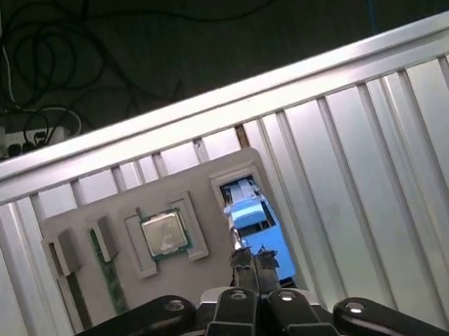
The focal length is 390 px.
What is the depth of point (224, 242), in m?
0.34
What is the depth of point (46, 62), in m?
1.17
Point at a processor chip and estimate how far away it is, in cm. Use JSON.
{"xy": [163, 230], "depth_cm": 32.8}
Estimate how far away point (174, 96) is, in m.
1.16
